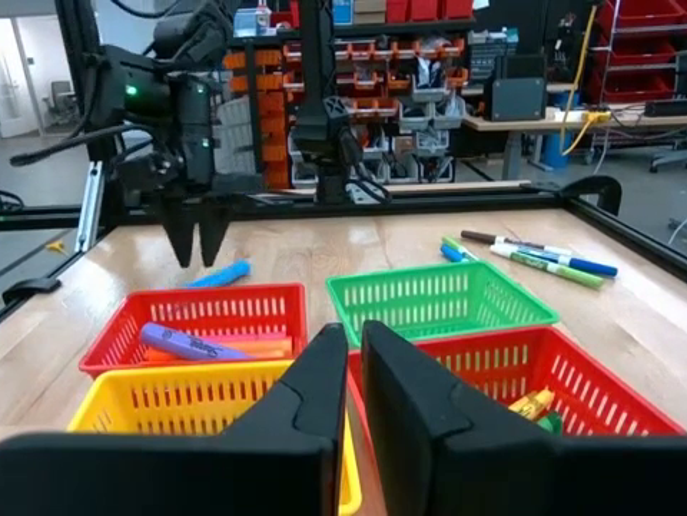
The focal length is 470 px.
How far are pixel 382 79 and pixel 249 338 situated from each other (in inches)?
79.32

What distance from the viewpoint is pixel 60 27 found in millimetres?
650

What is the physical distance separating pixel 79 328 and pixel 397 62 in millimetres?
2062

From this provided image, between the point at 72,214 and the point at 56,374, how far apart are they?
48.8cm

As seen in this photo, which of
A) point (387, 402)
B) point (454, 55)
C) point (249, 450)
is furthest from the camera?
point (454, 55)

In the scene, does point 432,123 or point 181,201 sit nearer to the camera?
point 181,201

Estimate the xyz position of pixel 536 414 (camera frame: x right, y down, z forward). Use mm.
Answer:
(123, 101, 312)

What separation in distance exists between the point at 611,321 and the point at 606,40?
388.3cm

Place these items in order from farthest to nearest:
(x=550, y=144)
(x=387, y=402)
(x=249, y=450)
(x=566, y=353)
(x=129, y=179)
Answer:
1. (x=550, y=144)
2. (x=129, y=179)
3. (x=566, y=353)
4. (x=387, y=402)
5. (x=249, y=450)

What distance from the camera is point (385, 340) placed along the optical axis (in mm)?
94

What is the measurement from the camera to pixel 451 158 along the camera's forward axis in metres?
2.277

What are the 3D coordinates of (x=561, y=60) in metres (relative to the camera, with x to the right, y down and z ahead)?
(1.422, -1.289, 3.188)

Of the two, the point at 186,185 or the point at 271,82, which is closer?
the point at 186,185

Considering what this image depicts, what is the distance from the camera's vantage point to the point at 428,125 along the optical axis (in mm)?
2208

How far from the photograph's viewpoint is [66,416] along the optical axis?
1.079ft

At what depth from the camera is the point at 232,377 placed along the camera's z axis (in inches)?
11.30

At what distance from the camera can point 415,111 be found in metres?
2.246

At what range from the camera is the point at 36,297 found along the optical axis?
1.680ft

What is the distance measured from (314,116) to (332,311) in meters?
0.336

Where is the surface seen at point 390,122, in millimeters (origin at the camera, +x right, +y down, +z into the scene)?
(214, -636, 2239)

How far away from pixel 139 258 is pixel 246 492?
2.115 feet

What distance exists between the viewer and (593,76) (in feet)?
11.989

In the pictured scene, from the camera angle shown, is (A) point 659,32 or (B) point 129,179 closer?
(B) point 129,179
